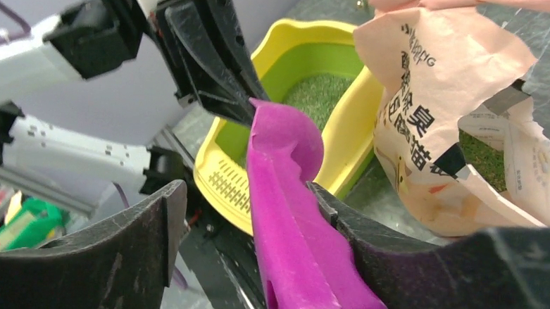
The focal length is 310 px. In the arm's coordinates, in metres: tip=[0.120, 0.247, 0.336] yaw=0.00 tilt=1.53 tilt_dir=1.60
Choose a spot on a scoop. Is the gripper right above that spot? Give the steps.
Scoop: pixel (316, 288)
Going straight down, the gripper lands at: (378, 304)
Offset right in the picture ≈ 0.045 m (as if seen from straight overhead; perspective puts the point's pixel left of the landing spot)
Offset up in the picture ≈ -0.059 m (as if seen from straight overhead; perspective puts the point's pixel above the landing spot)
Picture right, in the arm's axes = (cos(yaw), sin(yaw)) = (cos(0.00), sin(0.00)) = (1.000, 0.000)
Picture up, in the arm's axes = (-sin(yaw), cos(yaw)) = (0.000, 1.000)
Move = offset right × picture right + offset up × picture up = 0.045 × (1.000, 0.000) + (-0.059) × (0.000, 1.000) = (0.045, -0.059) m
Target = tip + move = (0.120, 0.247) + (0.045, -0.059) = (0.165, 0.188) m
Distance to move = √(0.045² + (-0.059)²) = 0.074 m
Lined up (within 0.02 m)? 0.074 ≥ 0.02, so no
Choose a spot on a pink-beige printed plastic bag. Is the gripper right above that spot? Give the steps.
Pink-beige printed plastic bag: pixel (441, 55)
Going straight down, the gripper lands at: (378, 304)
Offset right in the picture ≈ 0.124 m
Offset up in the picture ≈ 0.129 m
Picture right, in the arm's axes = (cos(yaw), sin(yaw)) = (cos(0.00), sin(0.00)) = (1.000, 0.000)
Picture up, in the arm's axes = (-sin(yaw), cos(yaw)) = (0.000, 1.000)
Move = offset right × picture right + offset up × picture up = 0.124 × (1.000, 0.000) + 0.129 × (0.000, 1.000) = (0.124, 0.129) m
Target = tip + move = (0.120, 0.247) + (0.124, 0.129) = (0.244, 0.376) m
Distance to move = √(0.124² + 0.129²) = 0.179 m
Lined up (within 0.02 m)? 0.179 ≥ 0.02, so no
